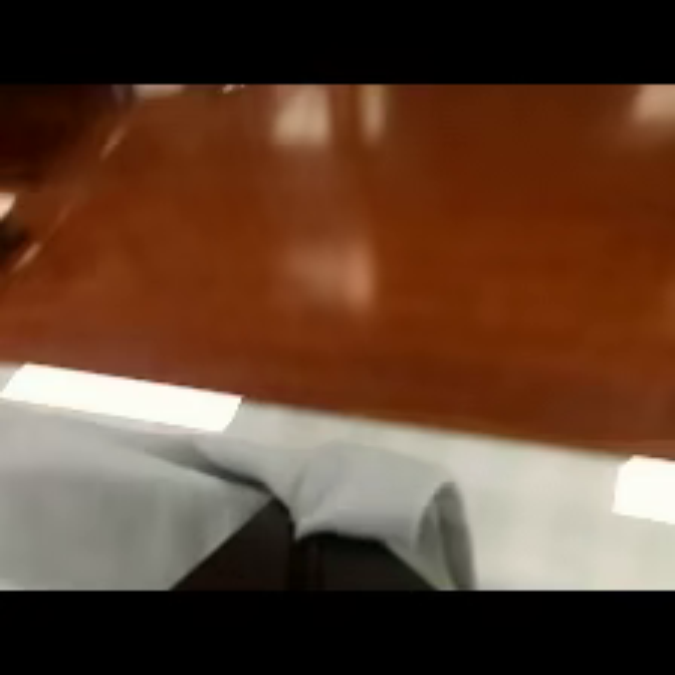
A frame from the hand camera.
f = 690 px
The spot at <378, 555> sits 5.8 in from the camera.
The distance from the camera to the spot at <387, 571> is 5.4 in.
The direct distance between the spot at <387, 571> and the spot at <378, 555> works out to 0.3 in.
